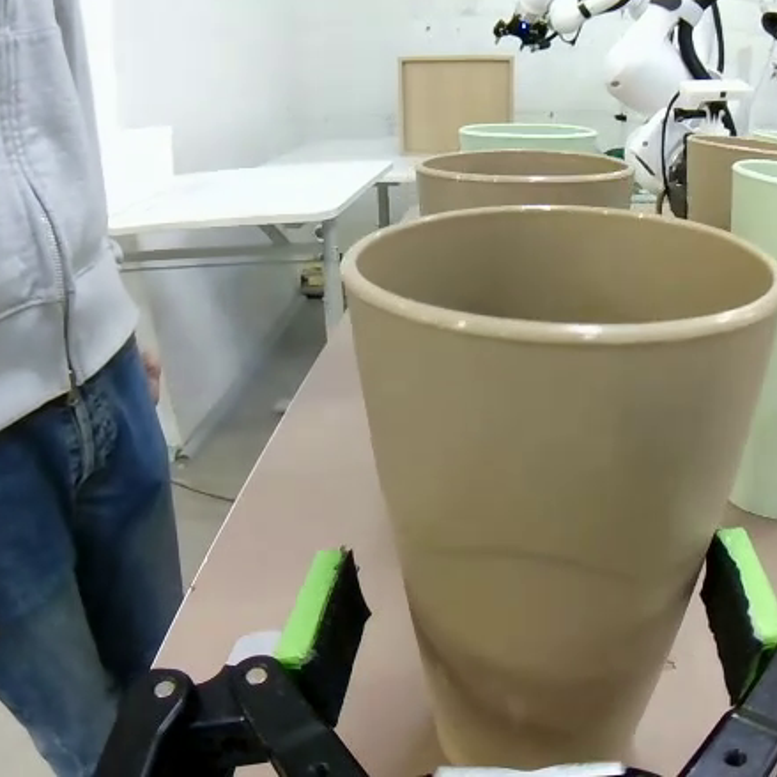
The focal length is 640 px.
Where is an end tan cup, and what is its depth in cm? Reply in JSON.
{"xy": [565, 360], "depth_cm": 8.4}
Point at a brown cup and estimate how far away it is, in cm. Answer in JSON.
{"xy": [468, 179], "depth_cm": 21.2}
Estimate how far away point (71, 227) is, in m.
0.40
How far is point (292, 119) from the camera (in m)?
3.14
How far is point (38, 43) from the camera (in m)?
0.35
